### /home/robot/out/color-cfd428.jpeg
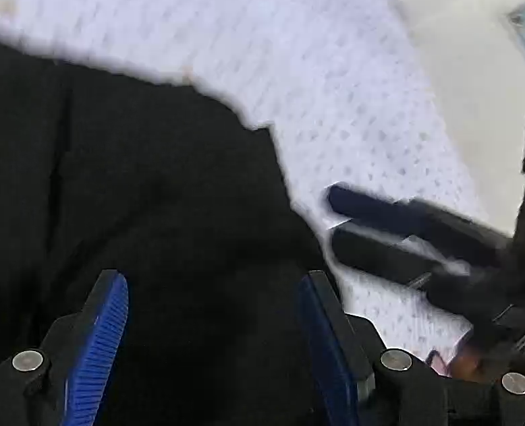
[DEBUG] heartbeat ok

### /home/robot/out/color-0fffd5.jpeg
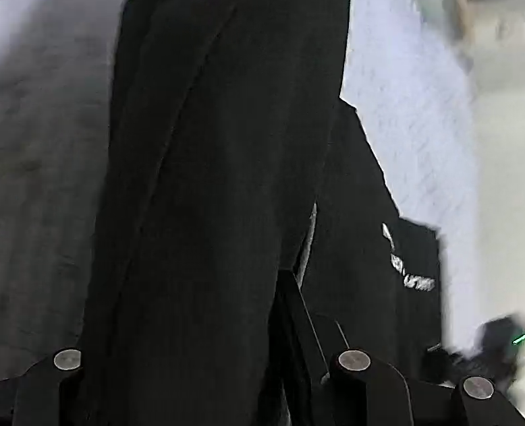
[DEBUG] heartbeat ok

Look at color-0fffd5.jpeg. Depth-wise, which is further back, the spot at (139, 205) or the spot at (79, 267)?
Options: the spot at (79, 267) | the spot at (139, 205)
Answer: the spot at (79, 267)
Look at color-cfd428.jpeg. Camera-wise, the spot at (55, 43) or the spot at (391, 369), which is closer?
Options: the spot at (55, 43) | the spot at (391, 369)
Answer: the spot at (391, 369)
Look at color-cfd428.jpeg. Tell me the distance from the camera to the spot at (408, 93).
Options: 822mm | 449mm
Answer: 822mm
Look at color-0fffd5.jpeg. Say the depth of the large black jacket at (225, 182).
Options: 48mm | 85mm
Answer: 85mm
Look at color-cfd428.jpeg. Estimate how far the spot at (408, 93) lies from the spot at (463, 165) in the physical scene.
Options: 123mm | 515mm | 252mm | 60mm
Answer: 252mm
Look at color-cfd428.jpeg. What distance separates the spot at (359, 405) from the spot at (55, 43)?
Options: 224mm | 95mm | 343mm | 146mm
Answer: 343mm
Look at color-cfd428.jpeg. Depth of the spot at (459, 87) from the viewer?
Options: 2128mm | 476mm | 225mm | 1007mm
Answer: 1007mm
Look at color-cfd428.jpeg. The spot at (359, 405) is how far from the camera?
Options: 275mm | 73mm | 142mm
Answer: 73mm
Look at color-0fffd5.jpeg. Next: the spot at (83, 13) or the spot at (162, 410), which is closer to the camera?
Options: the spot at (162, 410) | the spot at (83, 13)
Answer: the spot at (162, 410)
